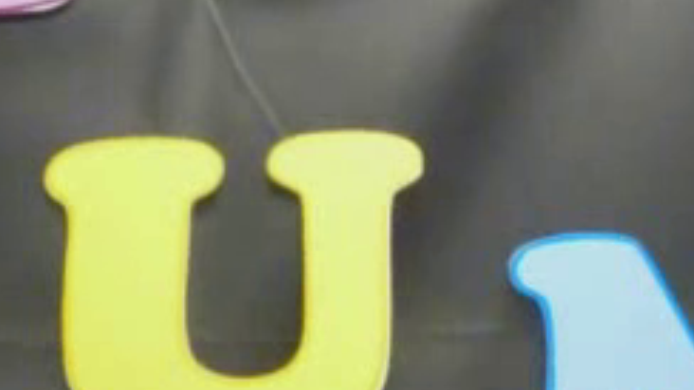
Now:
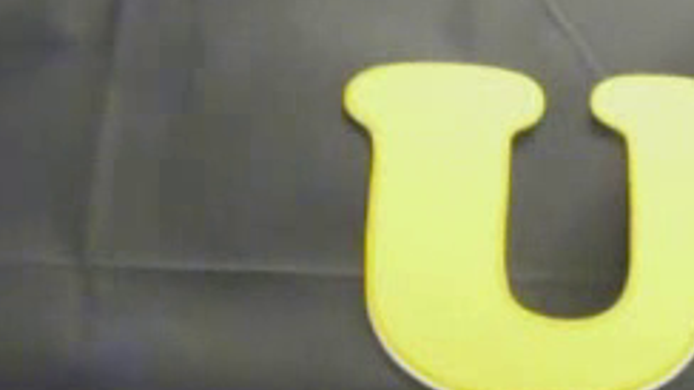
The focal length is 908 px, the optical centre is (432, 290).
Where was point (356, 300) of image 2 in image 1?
[58, 366]
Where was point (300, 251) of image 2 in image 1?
[16, 321]
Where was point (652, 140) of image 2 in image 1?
[326, 197]
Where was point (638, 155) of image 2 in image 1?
[312, 212]
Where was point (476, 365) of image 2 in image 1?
out of view
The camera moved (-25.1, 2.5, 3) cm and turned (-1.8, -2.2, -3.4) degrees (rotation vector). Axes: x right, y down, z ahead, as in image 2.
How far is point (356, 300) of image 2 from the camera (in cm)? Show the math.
Same point in image 1: (58, 366)
Lens distortion: too large to triangulate
Depth ≈ 75.4 cm
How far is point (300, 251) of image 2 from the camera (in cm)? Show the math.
Same point in image 1: (16, 321)
Lens distortion: too large to triangulate
Depth ≈ 75.7 cm
